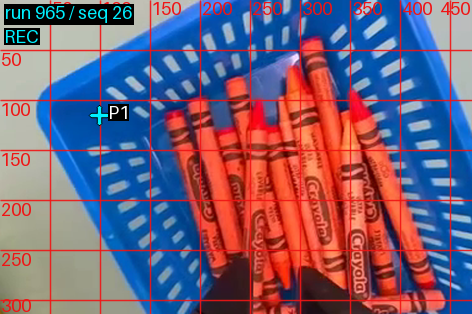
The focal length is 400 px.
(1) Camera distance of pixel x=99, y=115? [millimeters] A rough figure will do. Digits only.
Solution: 139
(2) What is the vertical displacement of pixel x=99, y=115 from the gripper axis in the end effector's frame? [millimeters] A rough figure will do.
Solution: 40 up
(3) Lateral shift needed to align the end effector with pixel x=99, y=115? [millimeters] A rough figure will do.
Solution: 59 left
